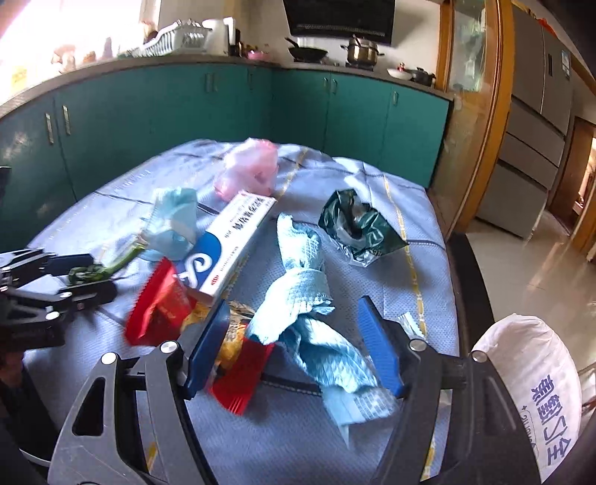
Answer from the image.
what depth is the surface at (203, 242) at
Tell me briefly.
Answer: Roughly 176 millimetres.
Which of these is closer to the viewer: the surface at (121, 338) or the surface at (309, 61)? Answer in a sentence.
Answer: The surface at (121, 338) is in front.
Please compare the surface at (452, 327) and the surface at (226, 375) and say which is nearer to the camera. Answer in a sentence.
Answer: The surface at (226, 375) is closer.
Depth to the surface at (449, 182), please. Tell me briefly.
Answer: Around 1119 millimetres.
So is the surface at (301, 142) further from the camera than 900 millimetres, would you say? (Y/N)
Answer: Y.
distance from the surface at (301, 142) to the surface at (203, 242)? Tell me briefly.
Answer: Approximately 1640 millimetres.
